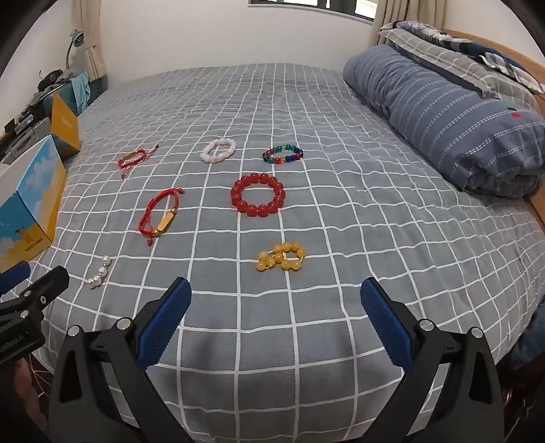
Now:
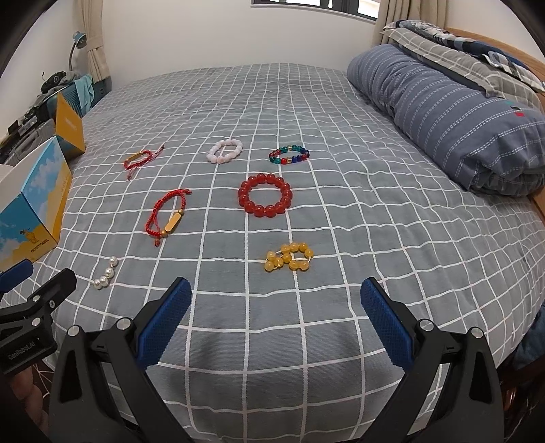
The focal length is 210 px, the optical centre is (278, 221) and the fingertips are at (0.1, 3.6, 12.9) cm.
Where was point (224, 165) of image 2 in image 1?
[218, 164]
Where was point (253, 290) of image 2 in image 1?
[245, 290]
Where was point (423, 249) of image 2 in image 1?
[417, 250]
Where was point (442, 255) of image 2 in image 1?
[437, 255]
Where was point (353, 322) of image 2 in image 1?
[345, 322]
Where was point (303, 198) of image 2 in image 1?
[296, 198]
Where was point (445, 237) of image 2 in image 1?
[439, 237]
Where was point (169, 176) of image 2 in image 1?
[162, 175]
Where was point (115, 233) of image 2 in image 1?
[109, 232]
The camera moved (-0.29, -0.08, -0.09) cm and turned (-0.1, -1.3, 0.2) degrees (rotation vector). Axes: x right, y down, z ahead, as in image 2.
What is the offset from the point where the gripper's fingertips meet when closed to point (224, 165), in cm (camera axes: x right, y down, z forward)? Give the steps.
Same point in image 1: (218, 164)
Lens distortion: small
With the camera's turn undone = (218, 164) rotated by (0.1, 1.3, -0.2) degrees = (223, 164)
Shift in x = 223 − 224 = -1 px, too small to triangulate
Estimated depth ≈ 31.9 cm
Right of the camera ≈ -8.6 cm
Down from the camera ≈ -9.0 cm
Offset = (right, down, depth) − fingertips = (-8.6, -9.0, 31.9) − (0.1, 3.6, 12.9) = (-8.7, -12.6, 19.0) cm
Between the fingers? no
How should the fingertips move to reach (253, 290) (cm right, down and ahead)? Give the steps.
Same point in image 1: (245, 290)
Lens distortion: small
With the camera's turn undone = (245, 290) rotated by (0.1, 1.3, -0.2) degrees = (250, 289)
Shift in x = 250 − 253 = -3 px, too small to triangulate
Estimated depth ≈ 18.8 cm
Right of the camera ≈ -2.3 cm
Down from the camera ≈ 6.4 cm
Offset = (right, down, depth) − fingertips = (-2.3, 6.4, 18.8) − (0.1, 3.6, 12.9) = (-2.4, 2.8, 5.9) cm
Between the fingers? no
